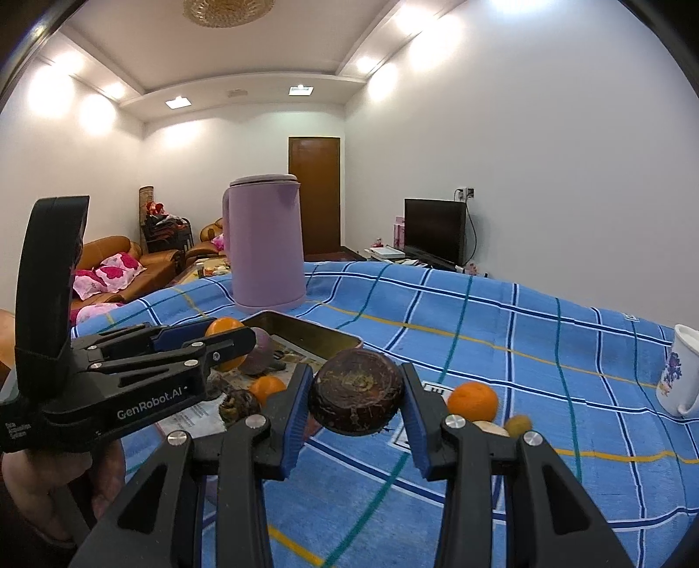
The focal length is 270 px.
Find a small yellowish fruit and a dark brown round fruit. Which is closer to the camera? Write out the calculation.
Small yellowish fruit: at (517, 423), depth: about 17.6 cm
Dark brown round fruit: at (356, 398), depth: about 9.7 cm
Compare the depths: 9.7 < 17.6
Closer: dark brown round fruit
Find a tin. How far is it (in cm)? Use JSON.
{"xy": [305, 334], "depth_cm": 31.2}
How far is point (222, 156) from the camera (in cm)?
352.3
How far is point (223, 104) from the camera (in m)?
3.155
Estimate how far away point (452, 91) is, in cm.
153.0
